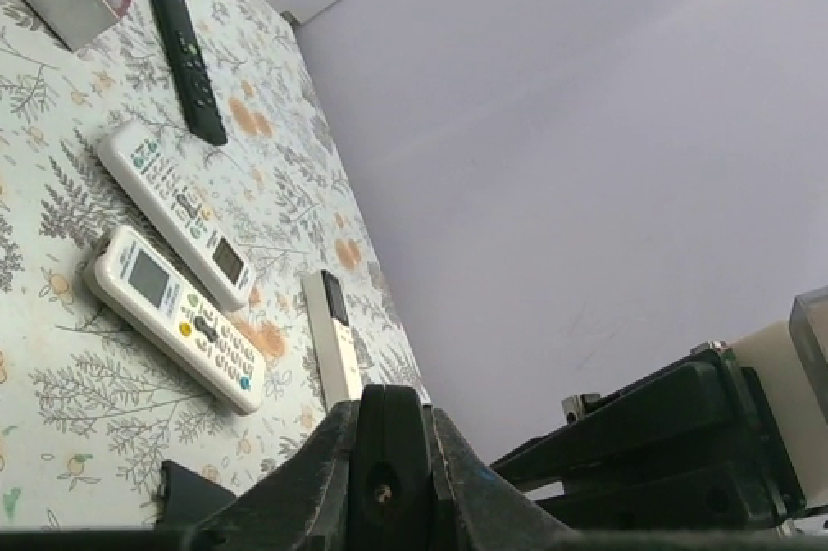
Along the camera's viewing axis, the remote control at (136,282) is 33.6cm out.
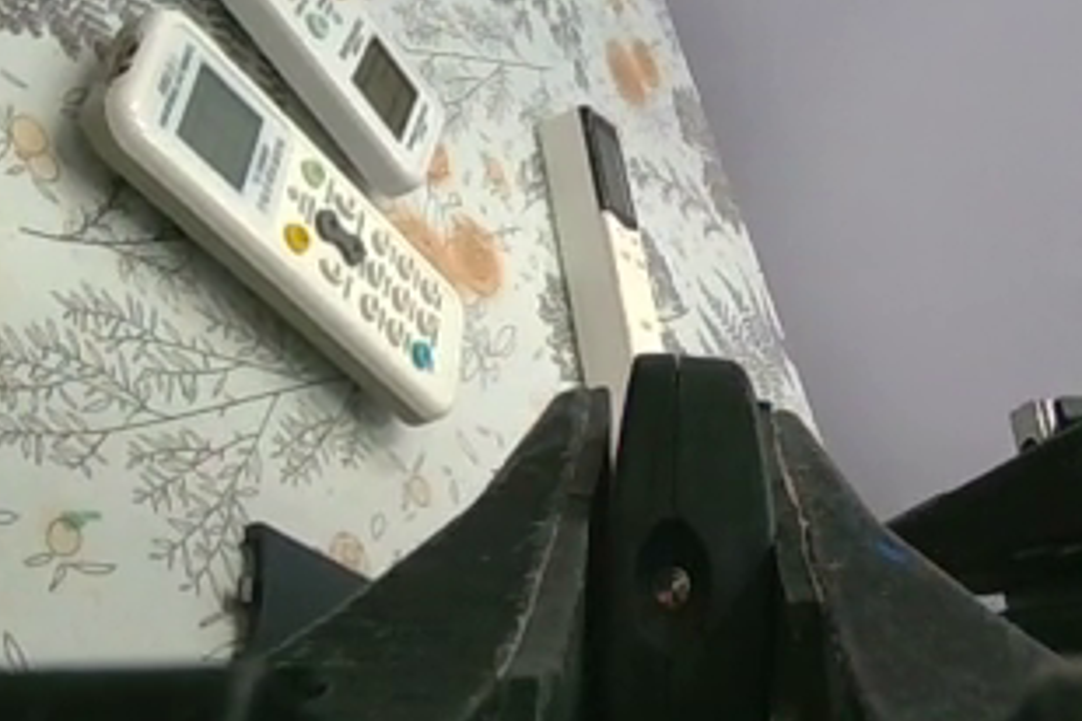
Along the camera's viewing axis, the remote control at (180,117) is 32.8cm out.
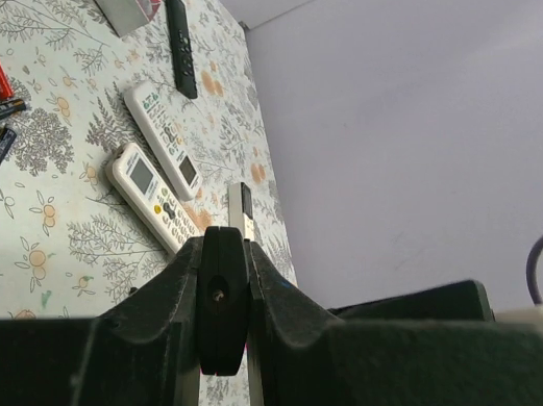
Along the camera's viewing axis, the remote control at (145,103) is 40.6cm out.
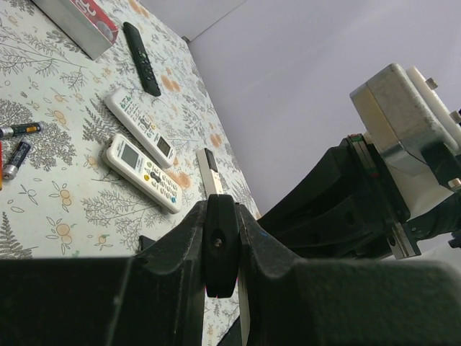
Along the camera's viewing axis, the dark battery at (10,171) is 22.7cm out.
